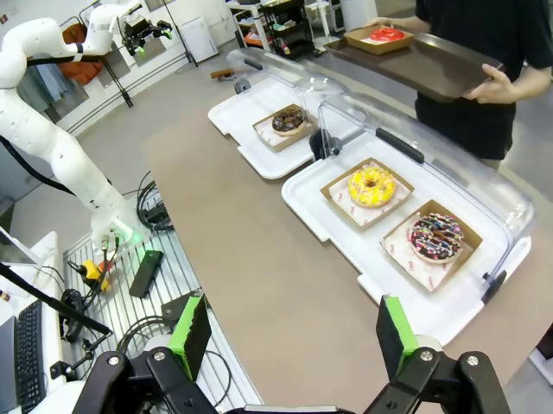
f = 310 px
> How far back from the lens is the yellow donut at (371, 185) in centimeters? Round it.
60
> Width across the yellow donut at (371, 185), please. (in centimeters) Round it.
9
> Measure how far the cardboard box at (354, 38) and the chocolate donut at (436, 235) are from each other. (in centimeters) Round it.
52
> Which is closer to the camera if you compare the chocolate donut at (436, 235) and the cardboard box at (354, 38)?
chocolate donut
